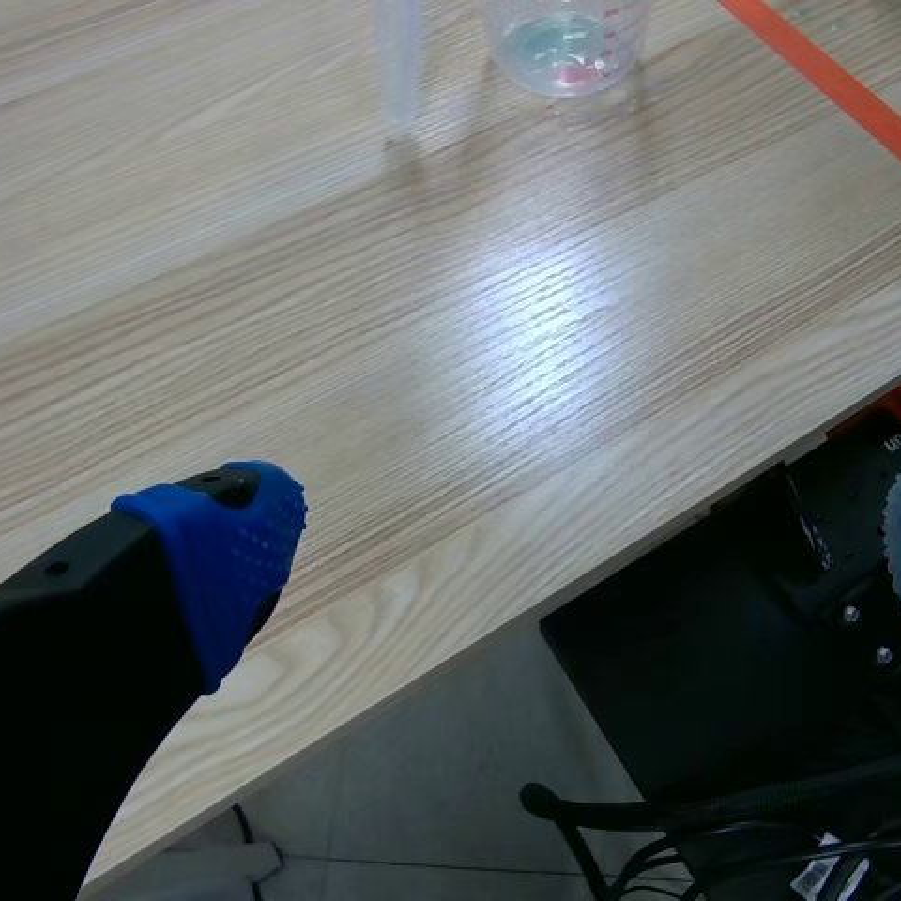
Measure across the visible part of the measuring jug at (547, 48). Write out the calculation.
Actual size ≈ 7.0 cm
Edges: (490, 48), (641, 48)
Size in the image = 641 - 490 = 151 px
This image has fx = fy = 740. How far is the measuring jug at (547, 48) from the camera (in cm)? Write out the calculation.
Distance from the camera = focal length * actual size / size in the image = 740 * 7.0 / 151 = 34.3 cm
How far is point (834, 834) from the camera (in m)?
0.402
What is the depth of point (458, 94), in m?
0.350
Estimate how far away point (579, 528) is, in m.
0.261
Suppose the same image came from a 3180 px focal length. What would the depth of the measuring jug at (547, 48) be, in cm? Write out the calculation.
Distance from the camera = focal length * actual size / size in the image = 3180 * 7.0 / 151 = 147.4 cm
